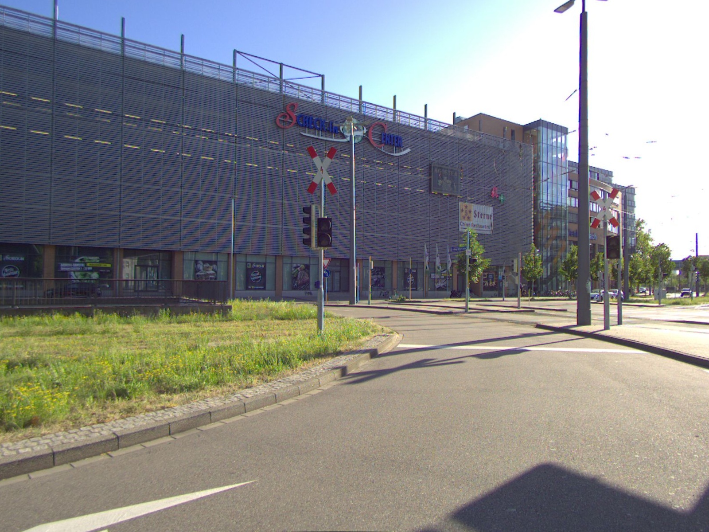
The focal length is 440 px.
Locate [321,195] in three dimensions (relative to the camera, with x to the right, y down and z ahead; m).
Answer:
(-3.84, -7.88, 50.88)

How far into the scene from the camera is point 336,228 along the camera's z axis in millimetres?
52008

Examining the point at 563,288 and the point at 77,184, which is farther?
the point at 563,288

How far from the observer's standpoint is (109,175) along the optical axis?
3949cm

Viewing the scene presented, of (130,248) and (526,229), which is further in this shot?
(526,229)

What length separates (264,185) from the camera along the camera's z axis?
47143mm

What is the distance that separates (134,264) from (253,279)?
1186cm

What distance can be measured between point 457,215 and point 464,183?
195 inches

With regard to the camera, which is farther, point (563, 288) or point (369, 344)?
point (563, 288)

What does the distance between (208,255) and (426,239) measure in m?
29.0

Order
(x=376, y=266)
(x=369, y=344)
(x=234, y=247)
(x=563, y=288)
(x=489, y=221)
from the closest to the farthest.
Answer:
(x=369, y=344) < (x=234, y=247) < (x=376, y=266) < (x=489, y=221) < (x=563, y=288)

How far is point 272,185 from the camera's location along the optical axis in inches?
1880

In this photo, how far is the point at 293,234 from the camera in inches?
1928

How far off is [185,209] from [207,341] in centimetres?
3582

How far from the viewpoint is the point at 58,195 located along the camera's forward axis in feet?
122

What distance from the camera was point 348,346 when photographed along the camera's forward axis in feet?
30.1

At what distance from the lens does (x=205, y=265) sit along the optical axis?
44193 millimetres

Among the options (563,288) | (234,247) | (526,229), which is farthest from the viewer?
(563,288)

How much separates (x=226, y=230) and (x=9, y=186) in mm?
18372

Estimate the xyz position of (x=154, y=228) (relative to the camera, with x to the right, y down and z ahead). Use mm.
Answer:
(-19126, -3415, 41166)

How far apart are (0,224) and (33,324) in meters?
29.2

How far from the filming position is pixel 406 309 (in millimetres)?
24018

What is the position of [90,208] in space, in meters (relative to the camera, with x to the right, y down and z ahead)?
(-23.60, -4.95, 38.32)
